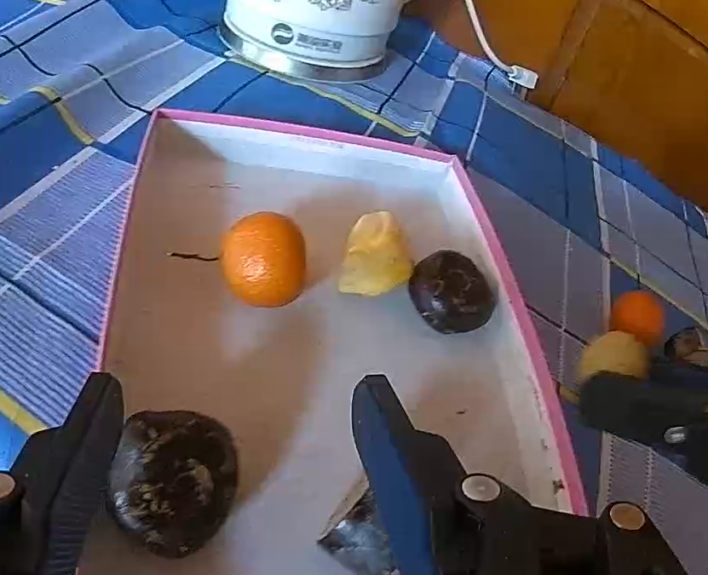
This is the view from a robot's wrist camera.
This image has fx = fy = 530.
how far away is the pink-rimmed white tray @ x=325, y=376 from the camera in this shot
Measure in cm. 22.5 cm
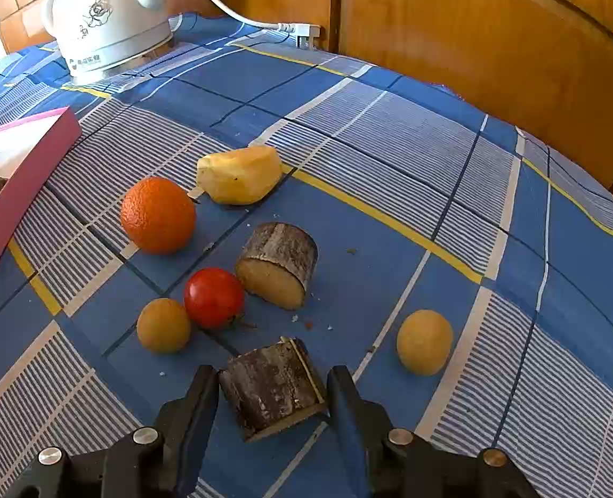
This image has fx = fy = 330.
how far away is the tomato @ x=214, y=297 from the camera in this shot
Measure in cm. 13.0 cm
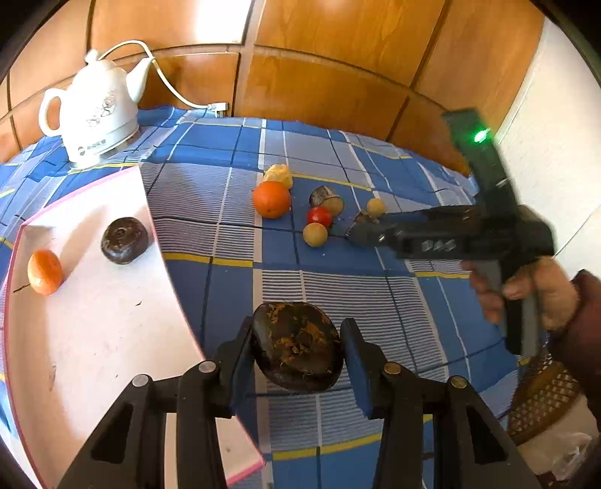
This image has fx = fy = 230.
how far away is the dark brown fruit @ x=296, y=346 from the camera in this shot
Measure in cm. 9.4 cm
